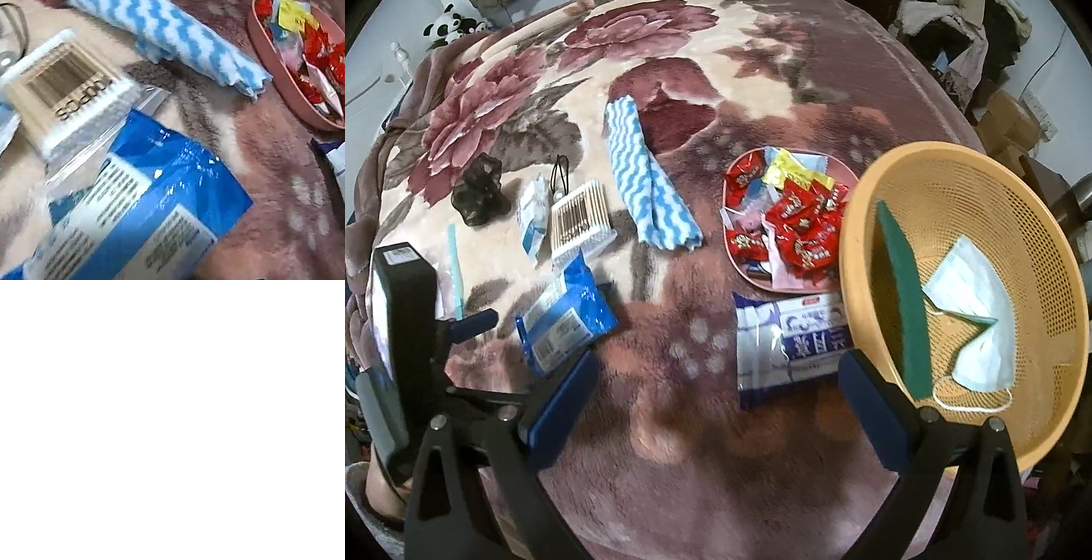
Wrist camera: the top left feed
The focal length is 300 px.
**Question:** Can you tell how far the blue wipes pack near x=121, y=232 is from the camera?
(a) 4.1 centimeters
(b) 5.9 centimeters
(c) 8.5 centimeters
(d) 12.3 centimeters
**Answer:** d

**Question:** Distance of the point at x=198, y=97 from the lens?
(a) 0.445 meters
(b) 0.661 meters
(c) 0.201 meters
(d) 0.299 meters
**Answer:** c

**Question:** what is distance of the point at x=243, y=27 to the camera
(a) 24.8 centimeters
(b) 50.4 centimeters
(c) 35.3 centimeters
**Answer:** a

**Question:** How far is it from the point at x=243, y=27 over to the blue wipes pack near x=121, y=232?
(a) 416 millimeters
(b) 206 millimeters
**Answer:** b

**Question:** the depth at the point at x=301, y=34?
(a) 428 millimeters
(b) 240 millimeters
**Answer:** b

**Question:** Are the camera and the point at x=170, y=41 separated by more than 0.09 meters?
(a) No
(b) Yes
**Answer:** b

